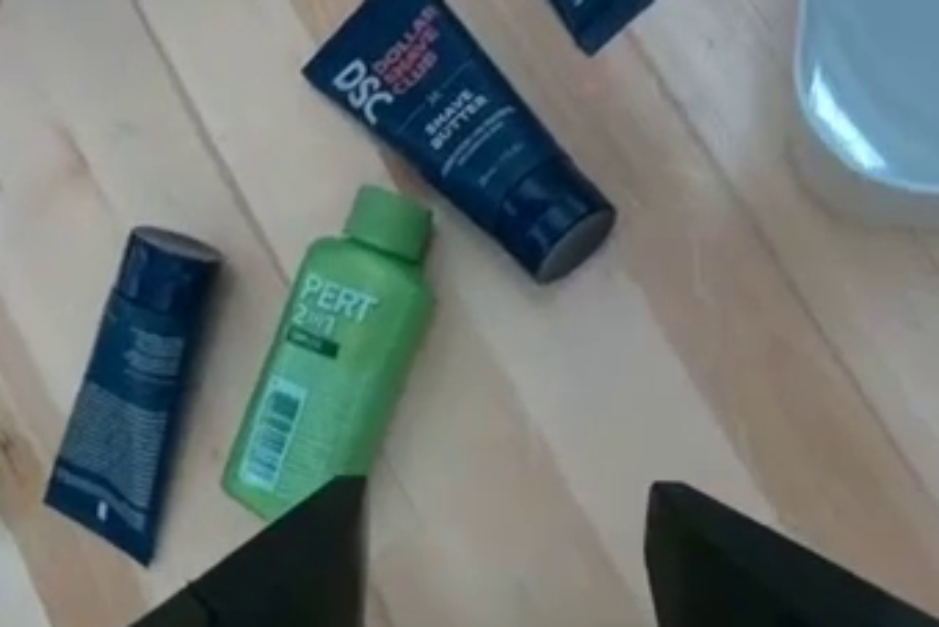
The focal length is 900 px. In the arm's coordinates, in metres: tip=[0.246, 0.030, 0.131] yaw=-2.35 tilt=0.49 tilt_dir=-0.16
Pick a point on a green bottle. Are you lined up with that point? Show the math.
Green bottle: at (327, 360)
Going straight down, the gripper lands at: (623, 455)
Gap right in the image ~ -0.077 m
Gap up in the image ~ 0.027 m
Image right, in the arm's axes = (cos(yaw), sin(yaw)) = (cos(-2.35), sin(-2.35)) = (-0.703, -0.711)
Image up, in the arm's axes = (-sin(yaw), cos(yaw)) = (0.711, -0.703)
Move = gap right * image right + gap up * image up = -0.077 * (-0.703, -0.711) + 0.027 * (0.711, -0.703) = (0.073, 0.036) m
Goal = tip + move = (0.246, 0.030) + (0.073, 0.036) = (0.319, 0.066) m
Length of the move = sqrt(0.073**2 + 0.036**2) = 0.081 m
Lined up (within 0.02 m)? 0.081 >= 0.02, so no
